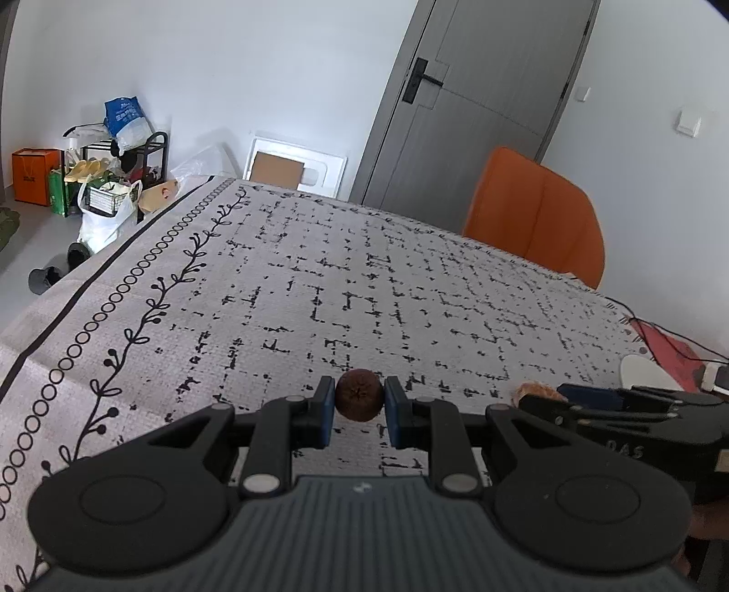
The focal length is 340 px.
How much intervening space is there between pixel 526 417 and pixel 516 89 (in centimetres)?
178.4

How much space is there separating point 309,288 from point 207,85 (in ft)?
5.291

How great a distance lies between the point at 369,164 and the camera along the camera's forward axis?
5.082 feet

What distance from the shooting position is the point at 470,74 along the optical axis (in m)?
1.271

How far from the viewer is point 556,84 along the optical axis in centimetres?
125.5

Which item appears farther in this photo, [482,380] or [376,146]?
[376,146]

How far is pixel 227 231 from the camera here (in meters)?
0.298

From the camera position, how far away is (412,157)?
60.21 inches

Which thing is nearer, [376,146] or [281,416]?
[281,416]

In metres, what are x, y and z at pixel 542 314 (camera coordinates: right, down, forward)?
(0.215, 0.012, 0.363)

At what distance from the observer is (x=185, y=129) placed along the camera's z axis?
54.44 inches

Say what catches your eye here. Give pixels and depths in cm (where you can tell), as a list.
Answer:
- phone [721,378]
- patterned tablecloth [342,292]: 27.2 cm
- rack [157,144]: 132.7 cm
- orange chair [533,214]: 74.0 cm
- small round brown fruit [359,395]: 13.2 cm
- segment [531,390]

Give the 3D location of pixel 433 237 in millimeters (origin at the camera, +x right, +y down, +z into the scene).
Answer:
(97, -91, 444)

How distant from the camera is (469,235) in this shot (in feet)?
2.122

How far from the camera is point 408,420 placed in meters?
0.100

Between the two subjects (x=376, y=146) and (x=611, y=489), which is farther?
(x=376, y=146)

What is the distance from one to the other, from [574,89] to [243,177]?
1.765m

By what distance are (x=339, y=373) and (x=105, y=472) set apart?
157 millimetres
